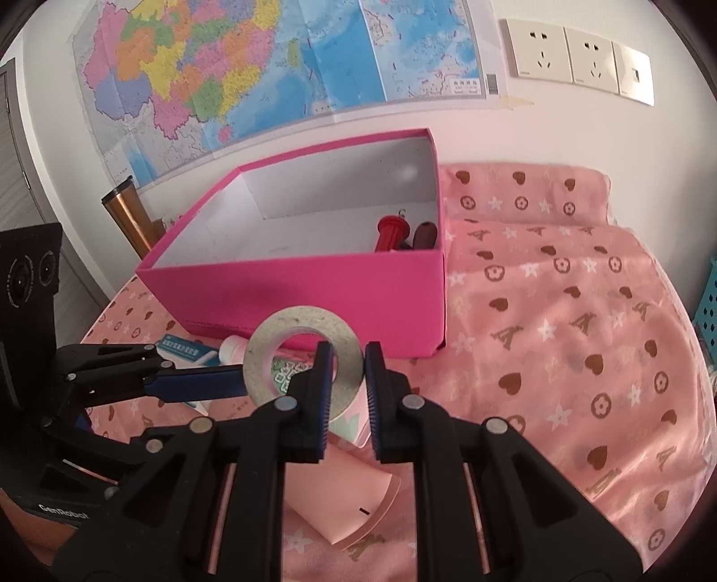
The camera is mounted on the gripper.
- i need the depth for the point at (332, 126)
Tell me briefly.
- I'd say 13.7 in.
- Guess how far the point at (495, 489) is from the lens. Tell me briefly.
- 1.8 in.
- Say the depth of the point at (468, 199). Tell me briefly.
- Around 13.1 in.
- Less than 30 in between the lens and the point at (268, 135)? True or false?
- true
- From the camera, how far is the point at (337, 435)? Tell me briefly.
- Roughly 6.6 in.
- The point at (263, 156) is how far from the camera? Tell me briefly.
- The depth is 16.0 in.
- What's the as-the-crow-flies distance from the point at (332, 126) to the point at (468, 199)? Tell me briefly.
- About 8.4 in.
